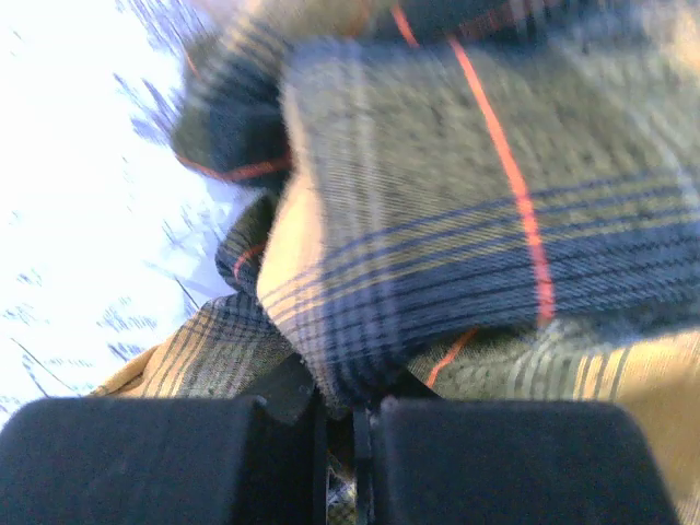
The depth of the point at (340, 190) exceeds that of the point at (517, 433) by 2 in.
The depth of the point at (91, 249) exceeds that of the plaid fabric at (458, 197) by 3 in.
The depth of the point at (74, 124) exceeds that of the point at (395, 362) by 3 in.
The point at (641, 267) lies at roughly 3 in from the camera.
